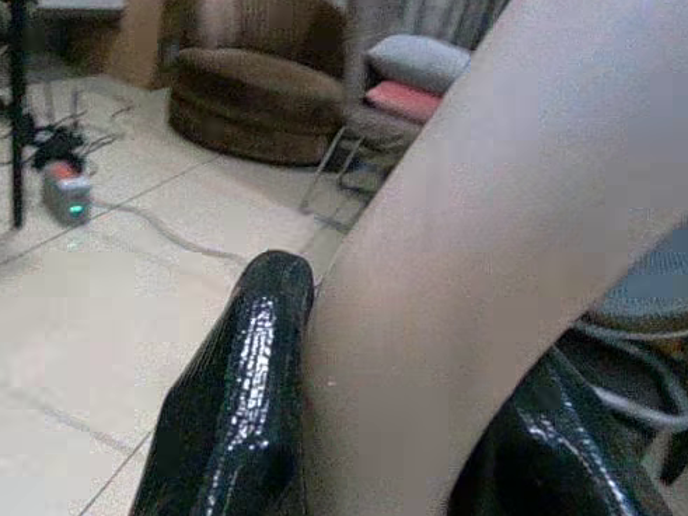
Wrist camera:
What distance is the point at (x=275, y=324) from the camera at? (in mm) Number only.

64

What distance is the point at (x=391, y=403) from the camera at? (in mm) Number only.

65

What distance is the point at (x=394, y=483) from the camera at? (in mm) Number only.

67

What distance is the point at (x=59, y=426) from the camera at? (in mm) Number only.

837

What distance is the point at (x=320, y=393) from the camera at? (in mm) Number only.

69

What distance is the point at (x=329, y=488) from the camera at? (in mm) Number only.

70

